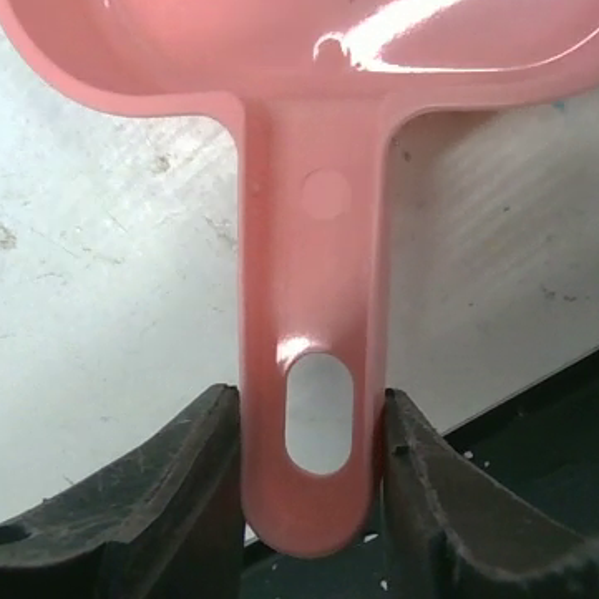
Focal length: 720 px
Tell me how wide the dustpan handle is. In cm, please. Round it. Return JSON.
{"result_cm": 3}
I'd like the real length of the dustpan handle, please. In cm, please. Round it. Return JSON.
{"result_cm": 9}
How much is the distance from the pink dustpan near (306,27) to the dustpan handle near (311,143)? In cm, please. Round it. Return JSON.
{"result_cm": 4}
So how far away from us is the pink dustpan in this picture? In cm, please. Round it. Return JSON.
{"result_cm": 16}
From this vantage point, how far off is the dustpan handle? In cm, please. Round it. Return JSON.
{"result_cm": 14}
